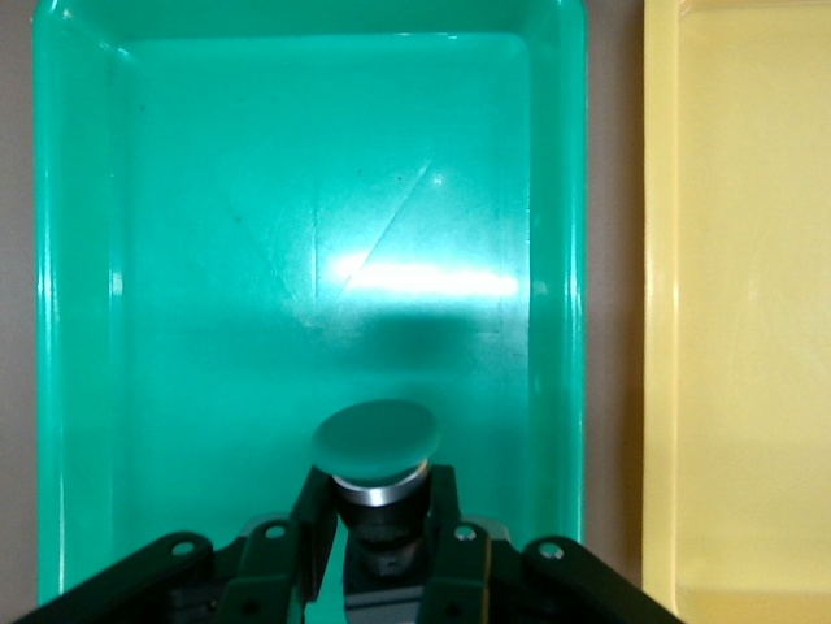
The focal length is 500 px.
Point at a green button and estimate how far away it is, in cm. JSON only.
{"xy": [373, 441], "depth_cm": 14.8}
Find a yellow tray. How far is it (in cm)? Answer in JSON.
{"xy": [736, 493], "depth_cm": 24.4}
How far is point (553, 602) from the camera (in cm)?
10.0
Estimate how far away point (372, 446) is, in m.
0.146
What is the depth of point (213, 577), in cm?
10.8
